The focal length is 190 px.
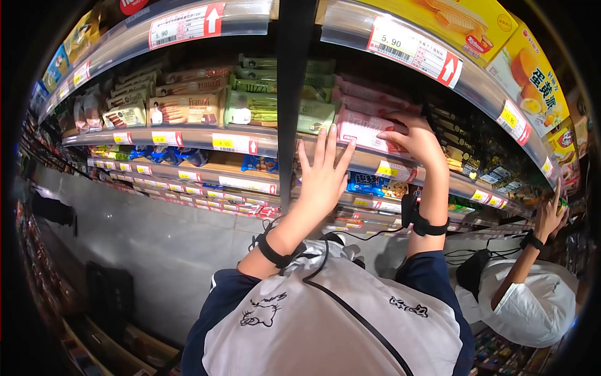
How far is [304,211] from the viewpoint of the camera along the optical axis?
32.9 cm

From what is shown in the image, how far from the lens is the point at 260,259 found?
33.2 cm

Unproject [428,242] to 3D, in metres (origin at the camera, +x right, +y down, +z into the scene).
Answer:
(0.228, 0.087, 0.309)

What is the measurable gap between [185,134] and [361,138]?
354mm

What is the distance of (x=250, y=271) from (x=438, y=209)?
357 mm

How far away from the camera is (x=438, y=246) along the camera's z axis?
0.308m

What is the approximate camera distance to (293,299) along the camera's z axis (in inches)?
8.67

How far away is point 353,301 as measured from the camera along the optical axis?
22.6cm

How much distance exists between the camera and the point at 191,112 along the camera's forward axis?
290 mm

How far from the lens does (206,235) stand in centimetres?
128.4

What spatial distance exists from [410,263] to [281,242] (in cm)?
25.3

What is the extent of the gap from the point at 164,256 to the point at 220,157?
142.9cm

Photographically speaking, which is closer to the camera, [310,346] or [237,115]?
[310,346]

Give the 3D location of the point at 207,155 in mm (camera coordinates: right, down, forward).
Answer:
(-317, -130, 538)

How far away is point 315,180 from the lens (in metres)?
0.329

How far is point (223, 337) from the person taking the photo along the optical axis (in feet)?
0.487

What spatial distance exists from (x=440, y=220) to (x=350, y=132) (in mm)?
230

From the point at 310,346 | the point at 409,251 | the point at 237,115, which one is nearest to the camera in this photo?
the point at 310,346

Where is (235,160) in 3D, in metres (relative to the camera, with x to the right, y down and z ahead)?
(-0.231, -0.115, 0.568)

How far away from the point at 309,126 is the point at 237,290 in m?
0.300

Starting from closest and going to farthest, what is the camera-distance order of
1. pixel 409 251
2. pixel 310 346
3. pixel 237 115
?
1. pixel 310 346
2. pixel 237 115
3. pixel 409 251

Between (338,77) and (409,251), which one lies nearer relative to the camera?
(338,77)
